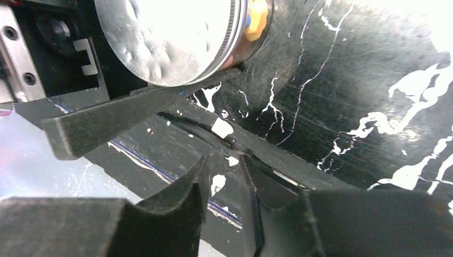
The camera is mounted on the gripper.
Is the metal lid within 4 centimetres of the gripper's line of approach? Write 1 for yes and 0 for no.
0

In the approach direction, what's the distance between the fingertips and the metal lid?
2.7 centimetres

